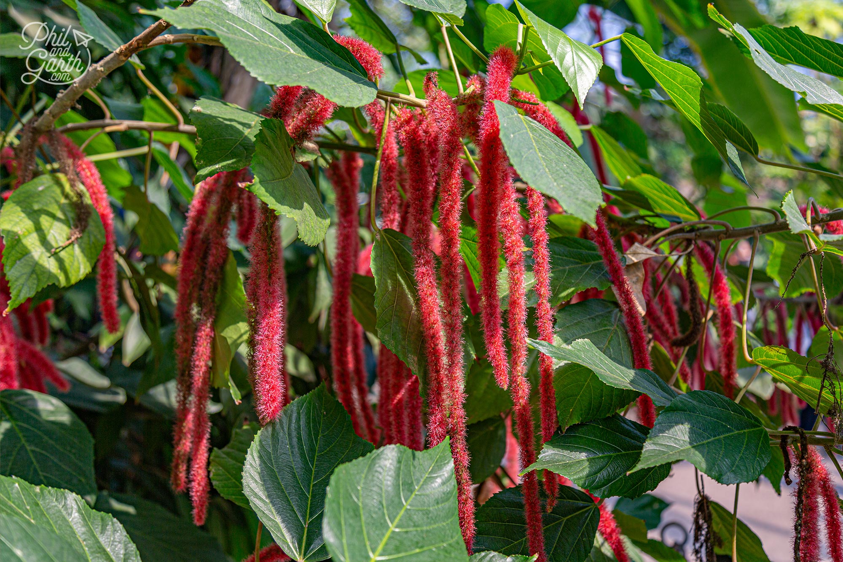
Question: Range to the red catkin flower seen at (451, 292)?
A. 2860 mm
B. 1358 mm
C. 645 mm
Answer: C

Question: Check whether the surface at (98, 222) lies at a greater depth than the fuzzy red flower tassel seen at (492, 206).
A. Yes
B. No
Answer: A

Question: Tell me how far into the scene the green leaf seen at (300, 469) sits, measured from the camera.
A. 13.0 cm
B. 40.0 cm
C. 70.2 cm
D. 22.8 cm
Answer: C

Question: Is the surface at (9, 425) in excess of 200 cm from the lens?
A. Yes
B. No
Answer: B

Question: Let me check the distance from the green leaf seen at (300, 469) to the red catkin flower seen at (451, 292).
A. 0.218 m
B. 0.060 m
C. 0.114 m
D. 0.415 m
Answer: A

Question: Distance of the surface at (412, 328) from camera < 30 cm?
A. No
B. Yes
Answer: A

